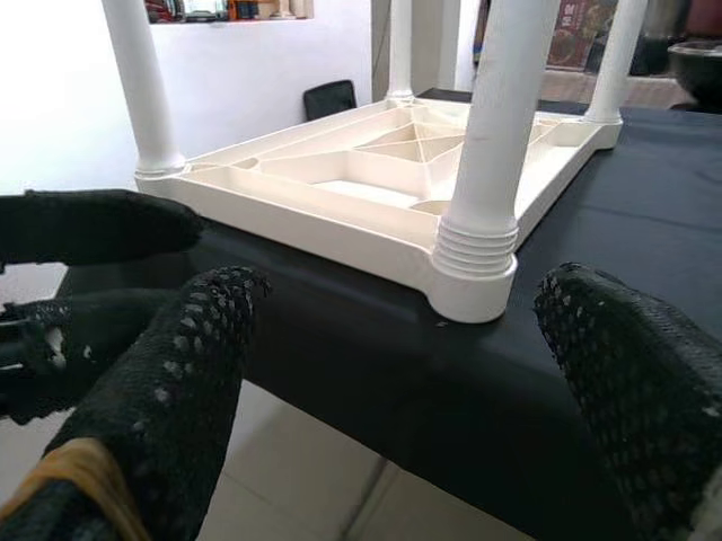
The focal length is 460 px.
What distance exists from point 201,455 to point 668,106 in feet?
4.458

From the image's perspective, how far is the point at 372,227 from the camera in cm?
28.9

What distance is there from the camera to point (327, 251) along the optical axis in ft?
0.952

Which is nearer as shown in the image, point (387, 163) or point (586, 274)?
point (586, 274)

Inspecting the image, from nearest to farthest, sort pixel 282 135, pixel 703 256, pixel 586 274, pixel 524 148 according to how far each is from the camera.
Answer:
pixel 586 274 < pixel 524 148 < pixel 703 256 < pixel 282 135

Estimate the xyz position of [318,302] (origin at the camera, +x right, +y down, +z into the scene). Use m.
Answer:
(-0.023, 0.021, 0.263)

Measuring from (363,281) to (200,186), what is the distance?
15.5 cm

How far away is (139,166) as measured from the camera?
0.366m

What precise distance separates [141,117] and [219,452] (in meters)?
0.339

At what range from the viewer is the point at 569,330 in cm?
8.8

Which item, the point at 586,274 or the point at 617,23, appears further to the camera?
the point at 617,23

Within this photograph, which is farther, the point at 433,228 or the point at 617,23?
the point at 617,23

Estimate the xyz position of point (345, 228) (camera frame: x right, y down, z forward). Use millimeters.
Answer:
(-8, -23, 274)

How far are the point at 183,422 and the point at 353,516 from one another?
3.151ft

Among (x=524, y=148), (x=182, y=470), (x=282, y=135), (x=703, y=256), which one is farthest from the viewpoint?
(x=282, y=135)

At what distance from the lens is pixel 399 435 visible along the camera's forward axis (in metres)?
0.246

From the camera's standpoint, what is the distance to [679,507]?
0.201ft

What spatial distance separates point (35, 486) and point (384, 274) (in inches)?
8.91

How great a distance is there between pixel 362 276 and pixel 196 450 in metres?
0.218

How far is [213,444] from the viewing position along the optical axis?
0.069m

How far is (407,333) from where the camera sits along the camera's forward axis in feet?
0.776

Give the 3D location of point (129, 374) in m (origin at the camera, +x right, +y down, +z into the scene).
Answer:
(-0.031, 0.015, 0.062)

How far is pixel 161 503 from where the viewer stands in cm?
6.0
